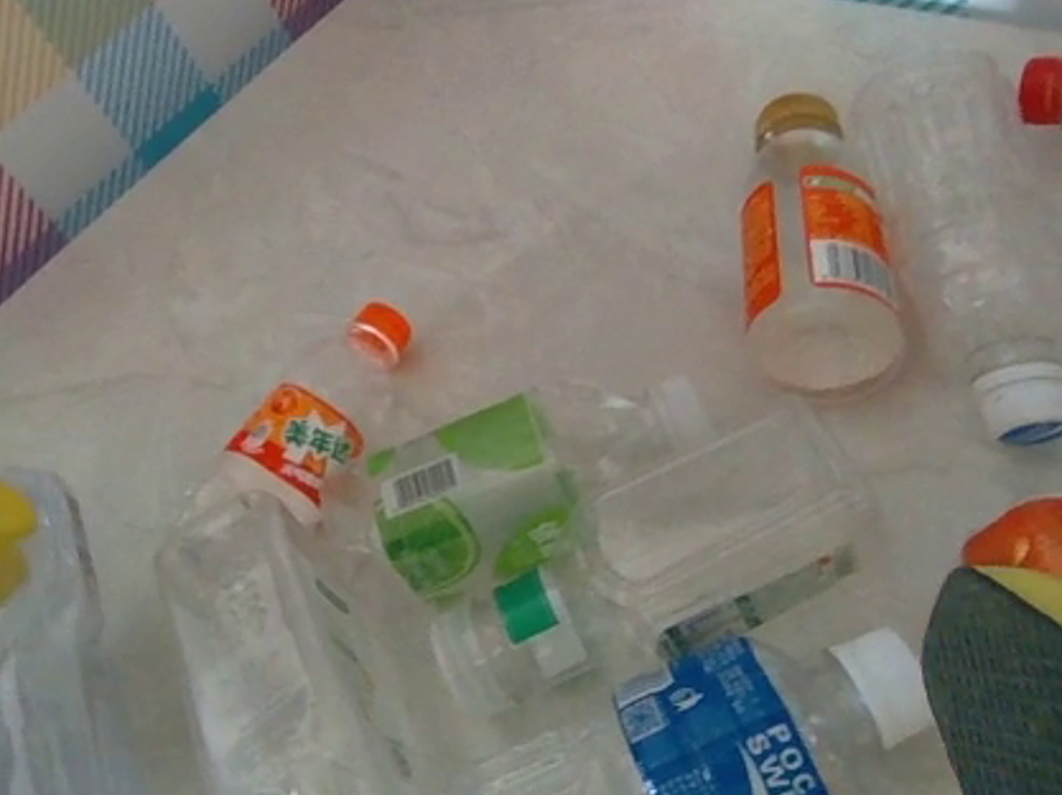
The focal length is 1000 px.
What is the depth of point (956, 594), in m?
0.089
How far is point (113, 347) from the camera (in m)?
0.639
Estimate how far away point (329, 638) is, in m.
0.358
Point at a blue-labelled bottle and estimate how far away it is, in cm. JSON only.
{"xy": [737, 755], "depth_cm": 28.5}
